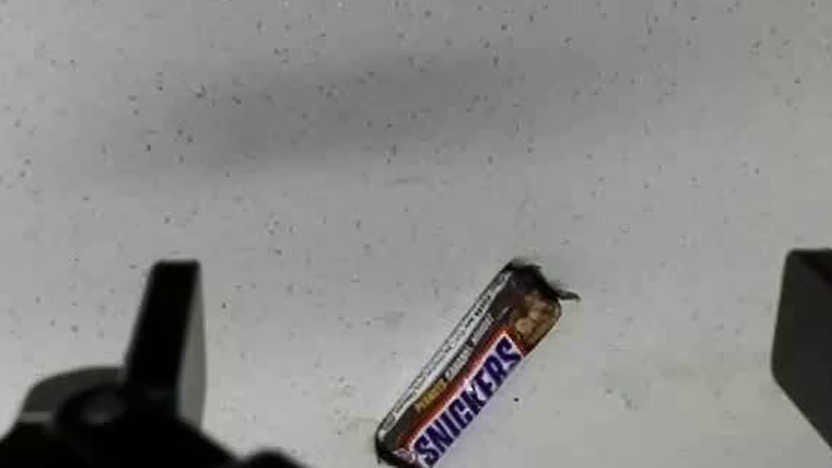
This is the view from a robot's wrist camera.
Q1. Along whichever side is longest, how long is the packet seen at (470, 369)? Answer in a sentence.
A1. Measured along its longest side, the packet seen at (470, 369) is about 4.7 inches.

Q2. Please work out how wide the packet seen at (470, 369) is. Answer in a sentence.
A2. The packet seen at (470, 369) is approximately 1.3 inches in width.

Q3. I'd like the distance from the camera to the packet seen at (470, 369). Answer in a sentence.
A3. The packet seen at (470, 369) appears at a camera distance of 19.5 inches.

